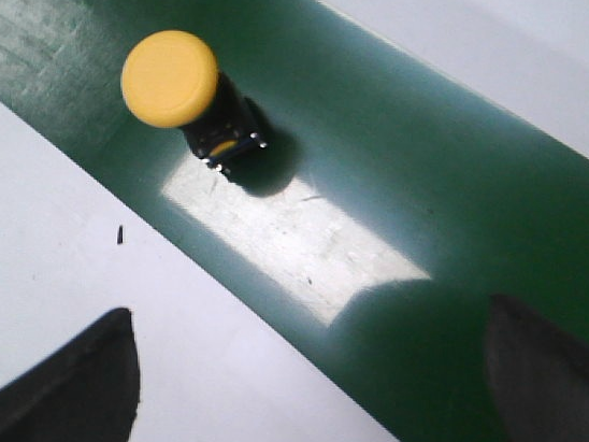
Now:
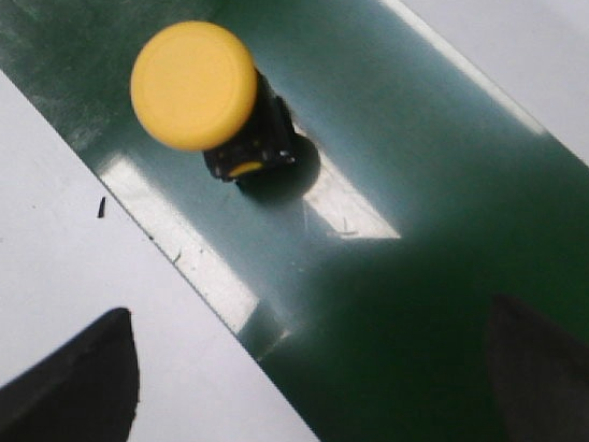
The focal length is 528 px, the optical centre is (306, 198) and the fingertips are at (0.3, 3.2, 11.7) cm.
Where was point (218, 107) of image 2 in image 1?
[188, 91]
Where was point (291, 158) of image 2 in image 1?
[263, 142]
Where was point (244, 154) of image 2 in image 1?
[220, 135]
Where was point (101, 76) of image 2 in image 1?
[99, 106]
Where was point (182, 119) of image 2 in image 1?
[161, 103]
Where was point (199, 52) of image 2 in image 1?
[172, 51]
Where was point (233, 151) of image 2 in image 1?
[211, 135]
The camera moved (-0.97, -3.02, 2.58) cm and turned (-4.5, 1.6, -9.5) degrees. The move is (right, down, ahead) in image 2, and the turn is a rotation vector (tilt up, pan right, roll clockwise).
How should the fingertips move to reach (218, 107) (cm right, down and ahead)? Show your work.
In image 1: (188, 91)
Lens distortion: small
With the camera's turn undone = (188, 91) rotated by (4.5, -1.6, 9.5) degrees = (193, 26)
Disparity in y = 26 - 107 = -81 px
Pixels from centre = 26 - 198 = -172 px
Depth = (focal length · move down - pixels from centre · move ahead) / disparity = (528 · (-3.02) - (-172) · 2.58) / (-81) = (-1594.56 - (-443.76)) / (-81) = -1150.8 / (-81) = 14.2 cm
Right of the camera = (x - centre x) · depth / focal length = (218 - 306) · 14.2 / 528 = -2.4 cm
Down from the camera = (y - centre y) · depth / focal length = (107 - 198) · 14.2 / 528 = -2.4 cm
From the fingertips = (right, down, depth) - fingertips = (-2.4, -2.4, 14.2) - (0.3, 3.2, 11.7) = (-2.7, -5.6, 2.5) cm
Would closing now pinch that exact spot? no
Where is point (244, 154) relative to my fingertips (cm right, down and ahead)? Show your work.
In image 1: (220, 135)
Lens distortion: small
With the camera's turn undone = (220, 135) rotated by (4.5, -1.6, 9.5) degrees = (219, 77)
Disparity in y = 77 - 154 = -77 px
Pixels from centre = 77 - 198 = -121 px
Depth = (focal length · move down - pixels from centre · move ahead) / disparity = (528 · (-3.02) - (-121) · 2.58) / (-77) = (-1594.56 - (-312.18)) / (-77) = -1282.38 / (-77) = 16.7 cm
Right of the camera = (x - centre x) · depth / focal length = (244 - 306) · 16.7 / 528 = -2.0 cm
Down from the camera = (y - centre y) · depth / focal length = (154 - 198) · 16.7 / 528 = -1.4 cm
From the fingertips = (right, down, depth) - fingertips = (-2.0, -1.4, 16.7) - (0.3, 3.2, 11.7) = (-2.3, -4.6, 5.0) cm
Would closing now pinch that exact spot? no
